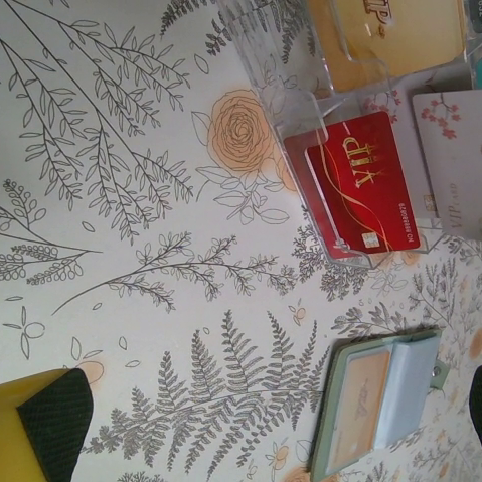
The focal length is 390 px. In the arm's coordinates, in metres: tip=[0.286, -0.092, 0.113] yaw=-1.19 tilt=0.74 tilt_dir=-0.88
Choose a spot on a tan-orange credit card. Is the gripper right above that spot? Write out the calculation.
Tan-orange credit card: pixel (355, 402)
Spot straight below the gripper: (124, 282)
Error right in the picture ≈ 0.157 m
Error up in the picture ≈ -0.132 m
Picture right, in the arm's axes = (cos(yaw), sin(yaw)) = (cos(-1.19), sin(-1.19)) = (0.372, -0.928)
Picture up, in the arm's axes = (-sin(yaw), cos(yaw)) = (0.928, 0.372)
Move = error right × picture right + error up × picture up = 0.157 × (0.372, -0.928) + (-0.132) × (0.928, 0.372) = (-0.064, -0.195) m
Goal = tip + move = (0.286, -0.092) + (-0.064, -0.195) = (0.222, -0.287) m
Distance to move = √((-0.064)² + (-0.195)²) = 0.205 m
Lined up (within 0.02 m)? 0.205 ≥ 0.02, so no
